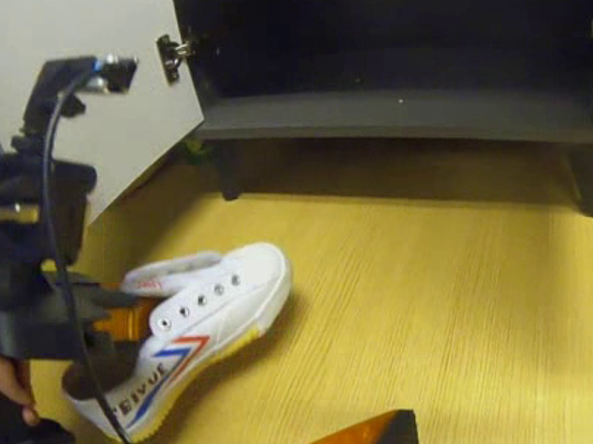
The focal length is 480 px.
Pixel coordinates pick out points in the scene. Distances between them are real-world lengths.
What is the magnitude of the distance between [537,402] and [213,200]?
1.633ft

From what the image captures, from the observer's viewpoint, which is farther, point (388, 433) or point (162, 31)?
point (162, 31)

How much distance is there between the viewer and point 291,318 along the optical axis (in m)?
0.457

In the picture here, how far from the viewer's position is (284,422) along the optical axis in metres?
0.373

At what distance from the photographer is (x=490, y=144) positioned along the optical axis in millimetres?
600

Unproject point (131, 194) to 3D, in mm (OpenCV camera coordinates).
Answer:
(-280, -46, 734)

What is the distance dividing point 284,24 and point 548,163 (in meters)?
0.492

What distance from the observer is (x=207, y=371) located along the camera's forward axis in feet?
1.446

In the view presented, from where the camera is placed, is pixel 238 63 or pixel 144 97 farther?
pixel 238 63

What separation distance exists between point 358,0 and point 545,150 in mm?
404

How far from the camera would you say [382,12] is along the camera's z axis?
677 mm

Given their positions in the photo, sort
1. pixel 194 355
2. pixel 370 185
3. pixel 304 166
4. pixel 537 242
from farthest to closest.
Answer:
pixel 304 166 > pixel 370 185 > pixel 537 242 > pixel 194 355

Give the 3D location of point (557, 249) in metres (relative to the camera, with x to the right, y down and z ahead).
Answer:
(0.260, 0.034, 0.420)

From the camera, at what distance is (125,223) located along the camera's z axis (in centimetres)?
67.3

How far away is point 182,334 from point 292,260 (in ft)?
0.638

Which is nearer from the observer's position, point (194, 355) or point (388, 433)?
point (388, 433)

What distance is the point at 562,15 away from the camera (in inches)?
21.82

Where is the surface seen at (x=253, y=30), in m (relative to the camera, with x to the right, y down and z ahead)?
(-0.090, -0.305, 0.643)

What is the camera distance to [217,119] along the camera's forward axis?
1.845 ft

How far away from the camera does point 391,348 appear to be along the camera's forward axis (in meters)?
0.397

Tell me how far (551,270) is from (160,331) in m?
0.364

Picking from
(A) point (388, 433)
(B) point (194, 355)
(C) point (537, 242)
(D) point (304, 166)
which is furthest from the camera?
(D) point (304, 166)

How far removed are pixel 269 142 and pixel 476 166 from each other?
34.2cm
